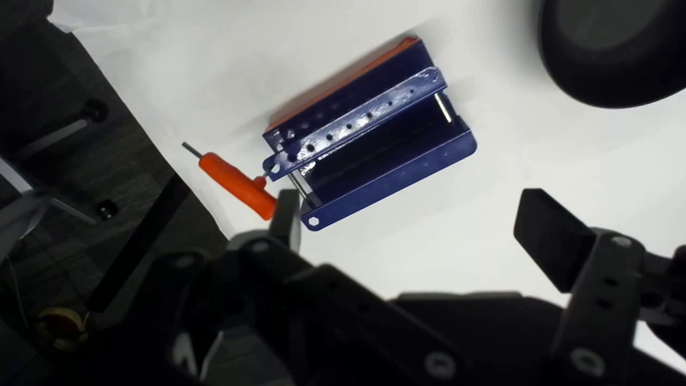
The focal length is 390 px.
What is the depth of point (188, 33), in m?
0.418
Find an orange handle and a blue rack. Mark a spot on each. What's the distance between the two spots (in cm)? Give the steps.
Orange handle: pixel (246, 188), depth ≈ 30.8 cm
Blue rack: pixel (382, 133), depth ≈ 42.2 cm
Offset across the image ≈ 13.2 cm
Depth offset = 42.2 − 30.8 = 11.4 cm
Total distance = √(offset across the image² + depth offset²) = √(13.2² + 11.4²) = 17.4 cm
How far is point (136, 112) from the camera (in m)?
0.454
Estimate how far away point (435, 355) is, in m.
0.070
